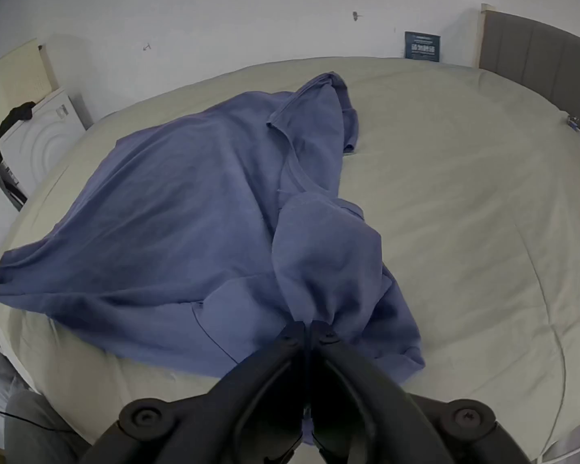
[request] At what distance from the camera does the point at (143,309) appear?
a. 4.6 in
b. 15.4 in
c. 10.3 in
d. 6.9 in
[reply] d. 6.9 in
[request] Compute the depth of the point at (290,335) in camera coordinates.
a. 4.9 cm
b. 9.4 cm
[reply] b. 9.4 cm
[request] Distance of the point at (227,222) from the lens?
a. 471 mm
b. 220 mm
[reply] b. 220 mm
